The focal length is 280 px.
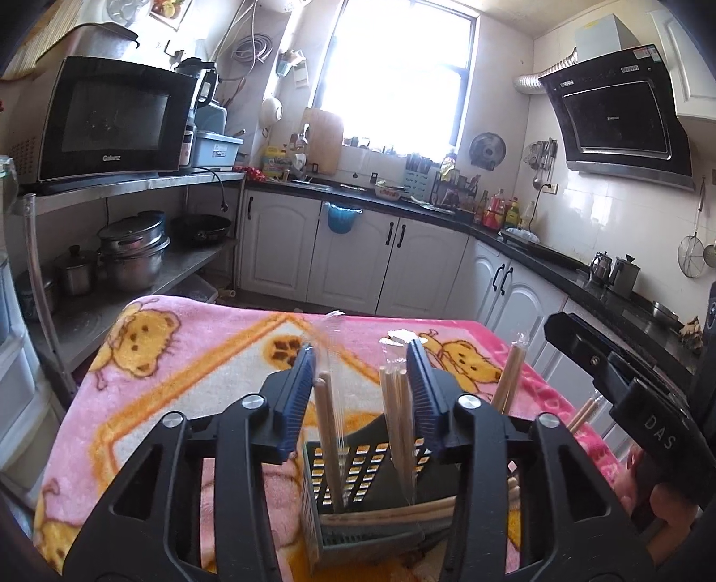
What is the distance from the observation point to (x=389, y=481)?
17.7 centimetres

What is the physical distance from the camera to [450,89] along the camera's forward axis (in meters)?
1.70

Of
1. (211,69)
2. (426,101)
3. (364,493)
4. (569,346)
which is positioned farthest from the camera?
(426,101)

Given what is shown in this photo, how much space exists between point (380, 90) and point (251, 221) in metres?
1.38

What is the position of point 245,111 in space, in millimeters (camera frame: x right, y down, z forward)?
(-693, -1077, 1364)

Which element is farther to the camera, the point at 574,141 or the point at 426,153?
the point at 426,153

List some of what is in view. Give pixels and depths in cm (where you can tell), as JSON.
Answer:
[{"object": "black counter", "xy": [471, 229], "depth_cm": 140.6}, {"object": "black perforated utensil basket", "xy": [358, 466], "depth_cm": 17.3}, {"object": "steel shelf", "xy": [148, 183], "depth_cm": 55.3}, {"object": "microwave", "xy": [112, 120]}, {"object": "pink bear blanket", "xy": [187, 358], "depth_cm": 34.0}]

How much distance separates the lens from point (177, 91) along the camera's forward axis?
43.8cm

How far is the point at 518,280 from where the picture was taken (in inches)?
38.42

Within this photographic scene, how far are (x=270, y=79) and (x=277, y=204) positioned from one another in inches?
35.08

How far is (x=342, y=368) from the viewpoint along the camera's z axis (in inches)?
16.23

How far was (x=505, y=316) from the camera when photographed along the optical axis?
1.03 m

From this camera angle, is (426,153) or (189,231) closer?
(189,231)

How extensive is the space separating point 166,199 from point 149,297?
102.9 centimetres

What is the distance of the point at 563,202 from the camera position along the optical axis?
1.31 meters

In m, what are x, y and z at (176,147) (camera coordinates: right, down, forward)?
(-0.455, -0.344, 0.517)

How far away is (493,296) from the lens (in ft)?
3.74

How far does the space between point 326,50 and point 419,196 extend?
1.38 meters
